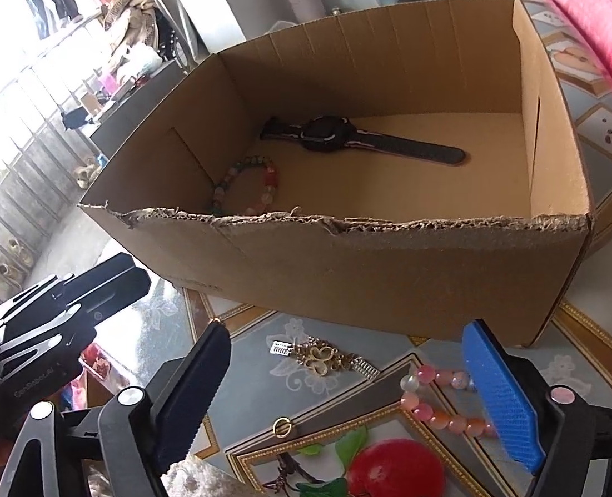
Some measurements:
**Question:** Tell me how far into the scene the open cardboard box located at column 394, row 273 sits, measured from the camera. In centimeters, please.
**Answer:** 12.3 centimeters

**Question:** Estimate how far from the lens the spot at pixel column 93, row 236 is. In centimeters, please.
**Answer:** 154.6 centimeters

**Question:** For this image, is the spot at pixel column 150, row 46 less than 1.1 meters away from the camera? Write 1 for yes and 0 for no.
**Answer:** 0

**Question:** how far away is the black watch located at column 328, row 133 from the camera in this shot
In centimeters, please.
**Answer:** 30.2 centimeters

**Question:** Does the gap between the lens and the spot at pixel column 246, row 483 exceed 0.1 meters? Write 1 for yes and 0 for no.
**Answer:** 1

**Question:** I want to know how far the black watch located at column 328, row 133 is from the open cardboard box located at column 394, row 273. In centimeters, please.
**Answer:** 21.3 centimeters

